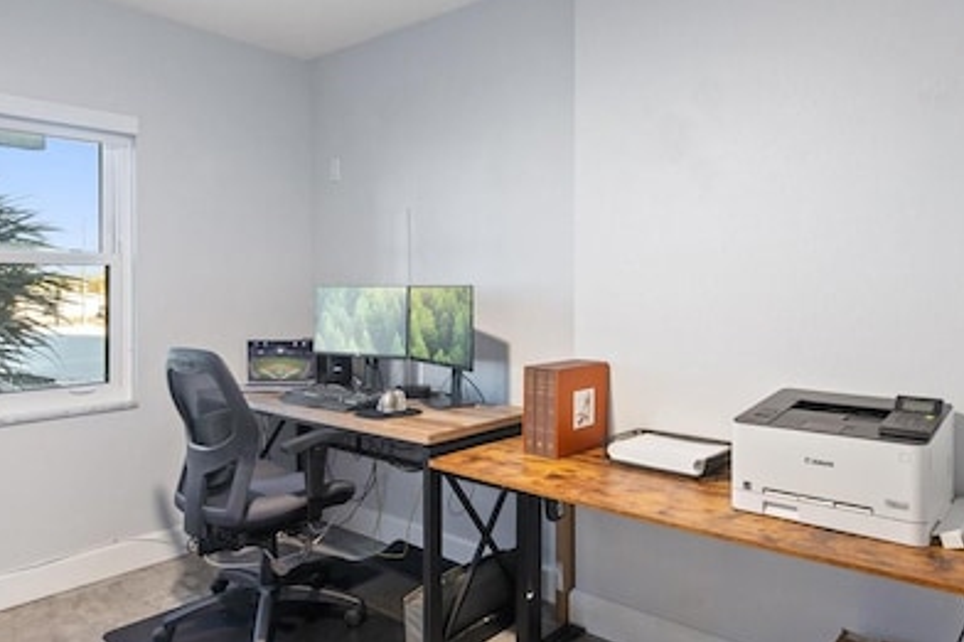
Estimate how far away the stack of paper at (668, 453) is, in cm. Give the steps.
Endpoints: (608, 444), (727, 462)
Physical size ≈ 36.4 cm
Size in pixels = √((727 - 608)² + (462 - 444)²) = 120 px
Focal length ≈ 700 px
Depth = focal length × physical size / size in pixels = 700 × 36.4 / 120 = 212.3 cm
